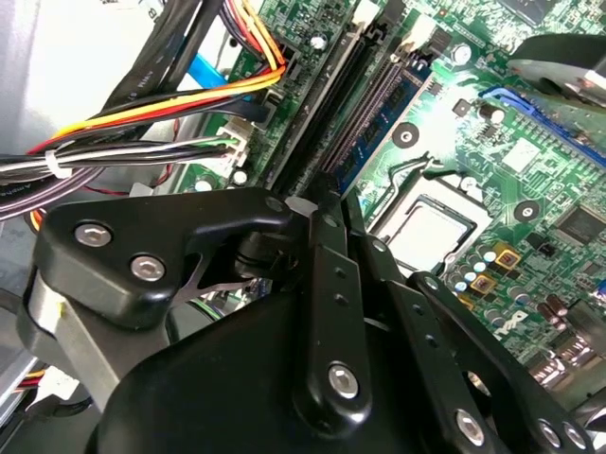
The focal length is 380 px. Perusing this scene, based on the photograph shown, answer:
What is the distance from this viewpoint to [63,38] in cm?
16.9

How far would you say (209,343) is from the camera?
0.225ft

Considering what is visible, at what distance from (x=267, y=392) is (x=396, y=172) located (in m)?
0.133

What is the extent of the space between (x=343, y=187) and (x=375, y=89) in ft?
0.140

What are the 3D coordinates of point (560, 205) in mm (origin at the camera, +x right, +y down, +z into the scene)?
(128, -9, 184)

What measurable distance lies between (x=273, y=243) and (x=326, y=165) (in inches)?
2.76

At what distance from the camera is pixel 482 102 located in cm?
16.1

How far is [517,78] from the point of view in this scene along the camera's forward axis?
0.155 metres

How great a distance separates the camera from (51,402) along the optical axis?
174 mm

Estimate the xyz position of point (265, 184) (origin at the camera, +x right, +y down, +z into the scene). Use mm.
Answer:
(-16, -18, 169)

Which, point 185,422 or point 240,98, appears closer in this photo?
point 185,422

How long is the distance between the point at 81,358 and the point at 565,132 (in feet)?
0.600

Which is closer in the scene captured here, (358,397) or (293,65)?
(358,397)

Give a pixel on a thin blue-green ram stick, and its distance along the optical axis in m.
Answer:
(380, 114), 0.157 m

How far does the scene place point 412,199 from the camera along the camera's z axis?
0.178 m

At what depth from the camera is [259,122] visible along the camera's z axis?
0.460 ft

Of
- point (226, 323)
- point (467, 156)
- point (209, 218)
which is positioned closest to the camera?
point (226, 323)

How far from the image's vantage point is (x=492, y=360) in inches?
3.85
